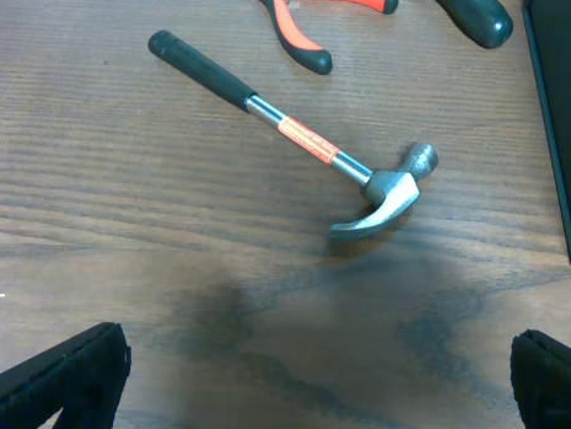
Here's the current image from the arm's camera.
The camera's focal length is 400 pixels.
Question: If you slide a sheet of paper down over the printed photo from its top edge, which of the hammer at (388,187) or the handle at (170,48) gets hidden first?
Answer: the handle

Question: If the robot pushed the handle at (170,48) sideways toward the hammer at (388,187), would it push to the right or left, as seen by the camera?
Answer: right

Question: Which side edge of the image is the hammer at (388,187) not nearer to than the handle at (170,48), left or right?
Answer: left

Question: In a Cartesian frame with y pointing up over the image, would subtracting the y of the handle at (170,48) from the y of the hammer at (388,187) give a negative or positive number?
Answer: negative

